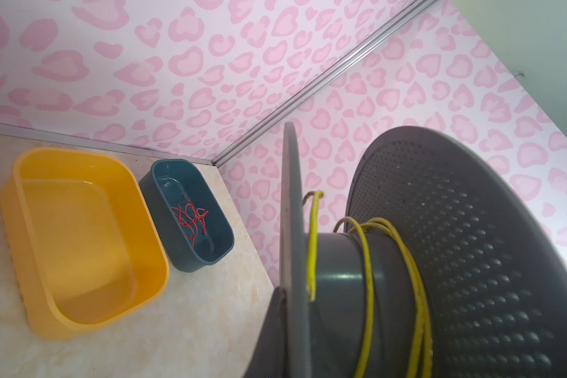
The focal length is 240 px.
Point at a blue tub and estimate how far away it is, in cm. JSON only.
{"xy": [164, 201], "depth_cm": 47.6}
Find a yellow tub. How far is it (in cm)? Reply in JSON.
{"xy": [16, 227], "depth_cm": 28.6}
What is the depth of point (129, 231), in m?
0.43
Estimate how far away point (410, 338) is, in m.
0.10
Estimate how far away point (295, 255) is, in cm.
6.8
